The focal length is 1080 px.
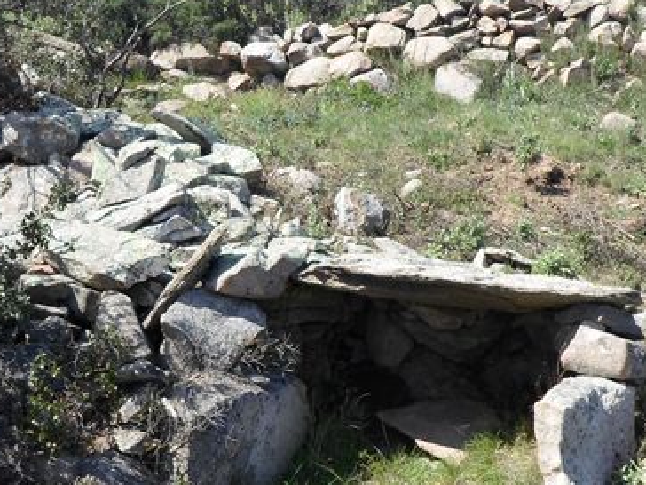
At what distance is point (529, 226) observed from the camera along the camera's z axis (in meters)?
7.84

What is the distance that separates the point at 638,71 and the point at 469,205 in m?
3.74

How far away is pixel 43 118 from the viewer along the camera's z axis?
8043 mm

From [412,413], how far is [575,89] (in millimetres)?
5456

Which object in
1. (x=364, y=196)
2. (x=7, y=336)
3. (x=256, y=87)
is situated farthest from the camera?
(x=256, y=87)

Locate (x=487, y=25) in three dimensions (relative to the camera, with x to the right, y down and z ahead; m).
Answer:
(1.84, -2.43, 12.33)

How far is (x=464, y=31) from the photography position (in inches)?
488

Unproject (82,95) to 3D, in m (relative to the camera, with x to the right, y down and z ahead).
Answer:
(-2.20, -1.35, 9.80)

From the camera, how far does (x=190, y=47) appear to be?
12981mm

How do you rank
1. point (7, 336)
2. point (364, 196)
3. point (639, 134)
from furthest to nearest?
point (639, 134)
point (364, 196)
point (7, 336)

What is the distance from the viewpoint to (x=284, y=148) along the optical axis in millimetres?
9277

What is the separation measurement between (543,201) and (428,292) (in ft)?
8.49

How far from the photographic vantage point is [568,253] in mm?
7221

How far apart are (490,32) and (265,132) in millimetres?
3680

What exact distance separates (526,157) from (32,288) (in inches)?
178

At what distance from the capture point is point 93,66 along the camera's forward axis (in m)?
10.4

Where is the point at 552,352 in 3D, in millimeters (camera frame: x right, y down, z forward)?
(1323, 636, 6317)

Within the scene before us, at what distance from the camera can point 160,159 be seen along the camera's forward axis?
7.42m

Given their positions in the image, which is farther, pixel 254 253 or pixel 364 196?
pixel 364 196

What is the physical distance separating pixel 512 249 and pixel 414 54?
4863 mm

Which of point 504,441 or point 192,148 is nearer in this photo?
point 504,441

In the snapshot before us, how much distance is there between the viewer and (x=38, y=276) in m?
6.14
